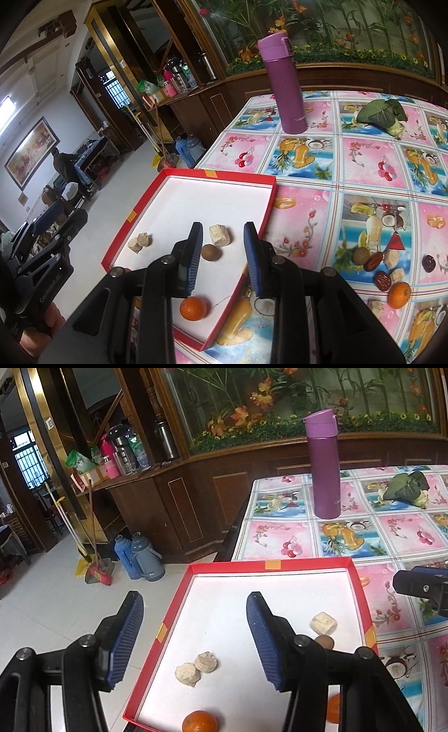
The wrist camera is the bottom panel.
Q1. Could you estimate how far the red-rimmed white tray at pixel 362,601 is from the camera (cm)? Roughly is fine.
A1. Roughly 25 centimeters from the viewpoint.

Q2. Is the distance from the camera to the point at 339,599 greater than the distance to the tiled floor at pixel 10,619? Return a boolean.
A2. false

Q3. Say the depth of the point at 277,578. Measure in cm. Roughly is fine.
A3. The point at 277,578 sits about 34 centimeters away.

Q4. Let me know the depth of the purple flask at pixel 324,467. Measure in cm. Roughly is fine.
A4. That's 39 centimeters.

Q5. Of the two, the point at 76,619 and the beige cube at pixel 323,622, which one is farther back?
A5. Farther: the point at 76,619

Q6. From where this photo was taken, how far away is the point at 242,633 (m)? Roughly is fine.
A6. The camera is 0.28 meters from the point at 242,633.

